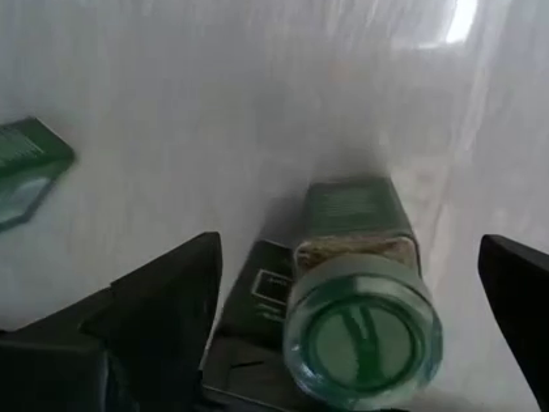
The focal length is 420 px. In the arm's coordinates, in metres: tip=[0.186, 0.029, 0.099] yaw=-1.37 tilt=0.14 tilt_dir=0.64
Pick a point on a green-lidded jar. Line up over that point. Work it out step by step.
Green-lidded jar: at (362, 326)
Spot straight below the gripper: (347, 168)
Error right in the picture ≈ 0.002 m
Error up in the picture ≈ -0.018 m
Picture right, in the arm's axes = (cos(yaw), sin(yaw)) = (cos(-1.37), sin(-1.37)) = (0.199, -0.980)
Picture up, in the arm's axes = (-sin(yaw), cos(yaw)) = (0.980, 0.199)
Move = error right × picture right + error up × picture up = 0.002 × (0.199, -0.980) + (-0.018) × (0.980, 0.199) = (-0.017, -0.006) m
Goal = tip + move = (0.186, 0.029) + (-0.017, -0.006) = (0.169, 0.023) m
Length of the move = √((-0.017)² + (-0.006)²) = 0.018 m
Lined up before the move (within 0.02 m)? 0.018 < 0.02, so yes
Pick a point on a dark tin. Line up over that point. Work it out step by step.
Dark tin: at (262, 297)
Spot straight below the gripper: (347, 168)
Error right in the picture ≈ -0.035 m
Error up in the picture ≈ -0.043 m
Picture right, in the arm's axes = (cos(yaw), sin(yaw)) = (cos(-1.37), sin(-1.37)) = (0.199, -0.980)
Picture up, in the arm's axes = (-sin(yaw), cos(yaw)) = (0.980, 0.199)
Move = error right × picture right + error up × picture up = -0.035 × (0.199, -0.980) + (-0.043) × (0.980, 0.199) = (-0.049, 0.026) m
Goal = tip + move = (0.186, 0.029) + (-0.049, 0.026) = (0.137, 0.055) m
Length of the move = √((-0.049)² + 0.026²) = 0.055 m
Lined up before the move (within 0.02 m)? 0.055 ≥ 0.02, so no
